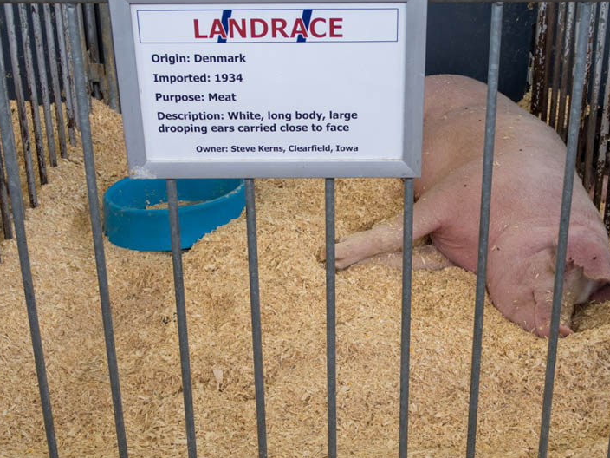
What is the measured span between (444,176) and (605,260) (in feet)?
3.87

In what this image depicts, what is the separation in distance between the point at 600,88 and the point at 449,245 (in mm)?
1616

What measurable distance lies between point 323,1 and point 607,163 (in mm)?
2924

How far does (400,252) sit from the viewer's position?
3.80 m

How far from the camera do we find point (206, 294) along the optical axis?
3337mm

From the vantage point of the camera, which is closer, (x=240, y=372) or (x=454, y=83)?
(x=240, y=372)

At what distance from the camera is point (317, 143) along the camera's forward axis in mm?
1851

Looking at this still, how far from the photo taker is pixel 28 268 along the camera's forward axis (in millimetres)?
2011

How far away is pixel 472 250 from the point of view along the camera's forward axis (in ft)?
12.2

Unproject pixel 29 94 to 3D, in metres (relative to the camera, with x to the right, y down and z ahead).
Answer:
(-1.43, -0.70, 4.10)

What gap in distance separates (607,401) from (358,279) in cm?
130

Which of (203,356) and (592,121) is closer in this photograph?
(203,356)

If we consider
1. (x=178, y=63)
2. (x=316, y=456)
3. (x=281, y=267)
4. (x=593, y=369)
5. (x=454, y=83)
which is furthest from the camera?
(x=454, y=83)

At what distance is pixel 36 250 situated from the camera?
12.2ft

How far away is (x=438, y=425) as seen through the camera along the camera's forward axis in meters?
2.45

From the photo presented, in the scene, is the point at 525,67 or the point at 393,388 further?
the point at 525,67

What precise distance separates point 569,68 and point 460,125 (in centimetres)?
66

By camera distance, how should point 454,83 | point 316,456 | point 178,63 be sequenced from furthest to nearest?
point 454,83 → point 316,456 → point 178,63

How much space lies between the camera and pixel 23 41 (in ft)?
12.2

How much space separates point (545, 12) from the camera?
4.69 metres

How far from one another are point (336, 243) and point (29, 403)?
1.61 meters

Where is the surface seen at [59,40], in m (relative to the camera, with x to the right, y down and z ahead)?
(-1.31, -1.01, 4.21)

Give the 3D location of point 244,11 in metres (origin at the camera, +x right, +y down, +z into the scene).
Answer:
(-0.13, -0.48, 1.73)
